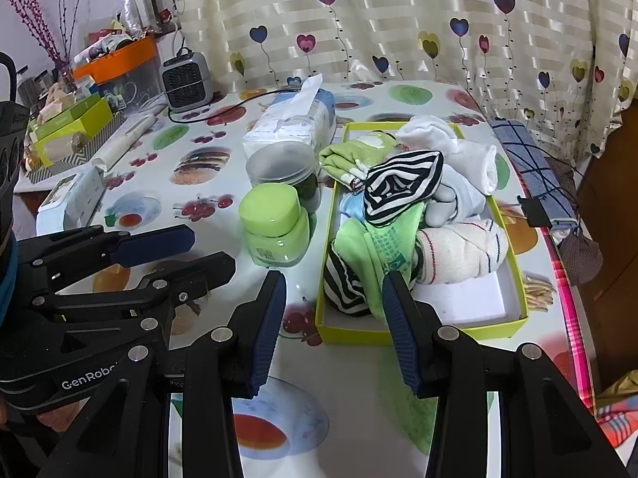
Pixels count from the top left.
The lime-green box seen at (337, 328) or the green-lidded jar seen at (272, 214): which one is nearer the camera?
the lime-green box

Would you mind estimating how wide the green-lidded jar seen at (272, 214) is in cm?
5.6 cm

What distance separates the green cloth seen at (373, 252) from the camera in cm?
20.8 cm

